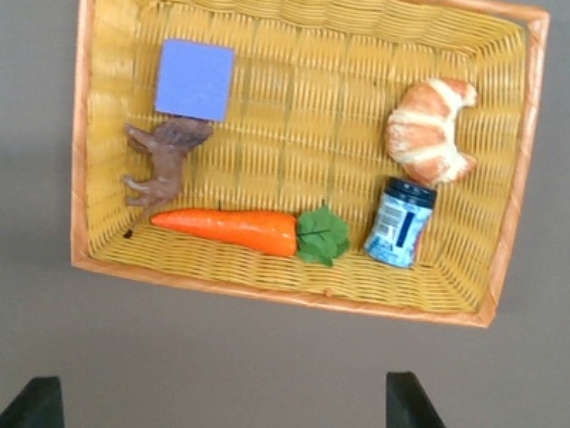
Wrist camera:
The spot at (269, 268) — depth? 53.1 cm
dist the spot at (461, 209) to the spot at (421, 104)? 11.9 cm
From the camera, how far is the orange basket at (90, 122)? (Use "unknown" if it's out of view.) 47.0 cm
